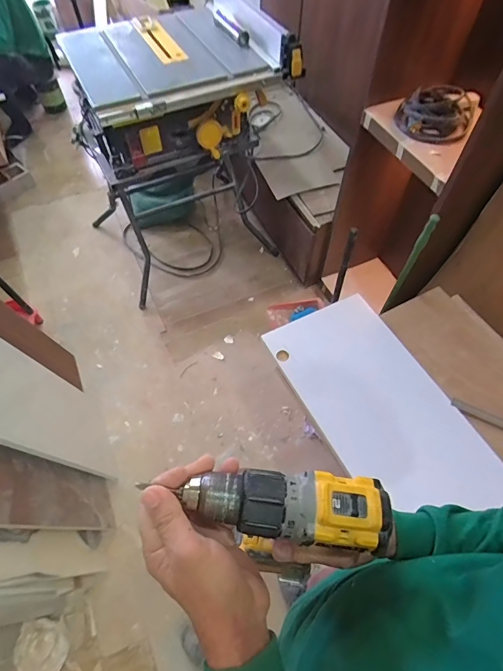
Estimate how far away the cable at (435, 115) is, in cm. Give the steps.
Endpoints: (395, 115), (474, 115)
True span: about 23.6 cm
Span in pixels = 474 - 395 = 79 px
Focal length: about 380 px
Depth = focal length * true span / span in pixels = 380 * 23.6 / 79 = 113.5 cm
